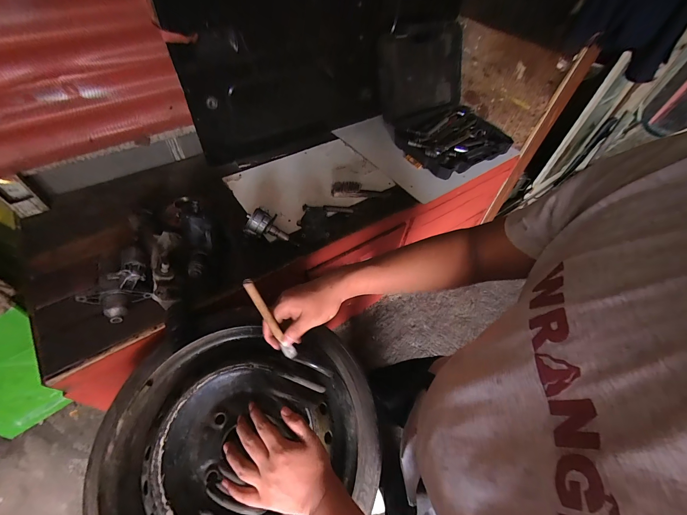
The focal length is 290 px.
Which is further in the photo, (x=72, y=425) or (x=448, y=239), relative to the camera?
(x=72, y=425)

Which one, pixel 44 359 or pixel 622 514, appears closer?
pixel 622 514

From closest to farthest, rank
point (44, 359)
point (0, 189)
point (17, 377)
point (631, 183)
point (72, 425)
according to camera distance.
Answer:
point (631, 183) → point (44, 359) → point (0, 189) → point (17, 377) → point (72, 425)

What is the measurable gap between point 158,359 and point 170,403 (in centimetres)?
15.0

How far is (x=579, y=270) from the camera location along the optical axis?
225 millimetres

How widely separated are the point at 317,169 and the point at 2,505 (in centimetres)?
163.6

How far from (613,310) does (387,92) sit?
135.4 cm

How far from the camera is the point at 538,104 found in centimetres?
111.3

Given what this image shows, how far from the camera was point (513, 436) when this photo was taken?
243mm

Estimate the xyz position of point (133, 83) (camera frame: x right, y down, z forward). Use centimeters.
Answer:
(-59.1, -48.9, 81.4)

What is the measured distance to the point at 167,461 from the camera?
44.5 centimetres

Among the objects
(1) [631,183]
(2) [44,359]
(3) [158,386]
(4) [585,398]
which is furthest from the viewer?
(2) [44,359]

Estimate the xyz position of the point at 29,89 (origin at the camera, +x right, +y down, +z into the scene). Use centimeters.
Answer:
(-77.5, -41.4, 71.4)

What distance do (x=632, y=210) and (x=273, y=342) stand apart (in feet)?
1.31

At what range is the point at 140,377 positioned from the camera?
2.013ft

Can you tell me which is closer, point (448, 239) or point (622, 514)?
point (622, 514)

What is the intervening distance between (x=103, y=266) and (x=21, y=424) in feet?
2.81

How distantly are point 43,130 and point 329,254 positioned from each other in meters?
0.84

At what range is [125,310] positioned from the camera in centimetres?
67.2

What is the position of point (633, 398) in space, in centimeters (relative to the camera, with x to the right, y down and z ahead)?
(16.8, 8.2, 16.7)

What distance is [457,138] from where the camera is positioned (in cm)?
119.1

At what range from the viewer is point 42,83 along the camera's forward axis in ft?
2.37

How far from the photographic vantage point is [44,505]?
1.02 meters
